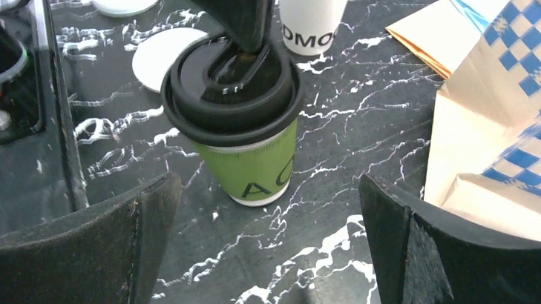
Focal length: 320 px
Input: How much further along its pointing direction must the tool tip go to reach the level of the lid at (x=230, y=84)?
Output: It's 6.4 cm.
Input: Right or left: which way to slide the gripper toward the green paper cup at (x=250, y=167)?
Output: Pretty sure it's left.
Input: What distance along the pointing axis separates the jaws from the green paper cup at (x=250, y=167)?
Output: 3.7 cm along the approach axis.
